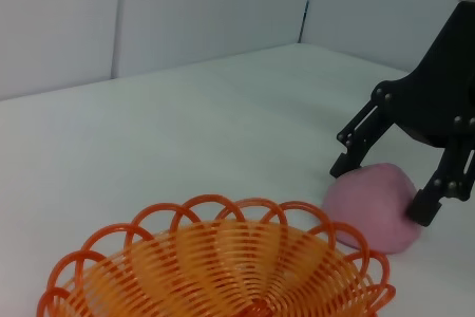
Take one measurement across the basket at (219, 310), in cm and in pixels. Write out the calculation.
True size ~ 14.5 cm
Opposite edges: (40, 300), (388, 300)
Apparent size = 388 - 40 = 348 px
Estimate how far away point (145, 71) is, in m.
0.660
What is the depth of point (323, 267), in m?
0.335
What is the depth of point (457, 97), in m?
0.387
